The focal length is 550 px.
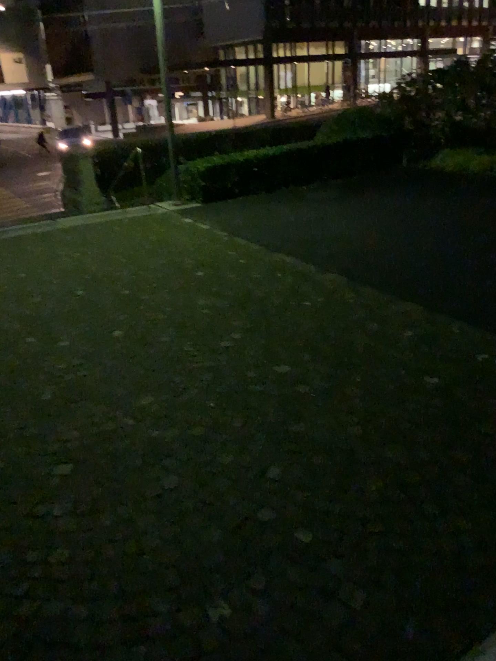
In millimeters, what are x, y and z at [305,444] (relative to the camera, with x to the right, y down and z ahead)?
(307, 641, 2920)

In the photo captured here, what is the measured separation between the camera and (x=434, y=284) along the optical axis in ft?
16.1

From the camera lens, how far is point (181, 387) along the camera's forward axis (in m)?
3.60

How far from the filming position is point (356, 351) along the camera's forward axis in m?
3.86

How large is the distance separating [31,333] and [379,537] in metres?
3.37

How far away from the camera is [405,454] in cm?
276

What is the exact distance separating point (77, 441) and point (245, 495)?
1.07m

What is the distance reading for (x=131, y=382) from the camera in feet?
12.2

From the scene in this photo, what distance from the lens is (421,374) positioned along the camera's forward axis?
3496 millimetres

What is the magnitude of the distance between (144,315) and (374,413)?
2.37 metres

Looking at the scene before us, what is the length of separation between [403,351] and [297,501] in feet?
5.44

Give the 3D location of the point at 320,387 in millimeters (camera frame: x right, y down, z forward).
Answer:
(461, 402, 3455)

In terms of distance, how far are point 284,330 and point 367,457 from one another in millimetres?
1651

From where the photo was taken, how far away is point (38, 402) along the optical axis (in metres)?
3.51

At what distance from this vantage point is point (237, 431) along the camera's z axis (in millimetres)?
3096

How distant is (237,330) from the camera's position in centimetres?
433

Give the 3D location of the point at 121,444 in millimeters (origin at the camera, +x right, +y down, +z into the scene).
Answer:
(-692, 667, 3037)
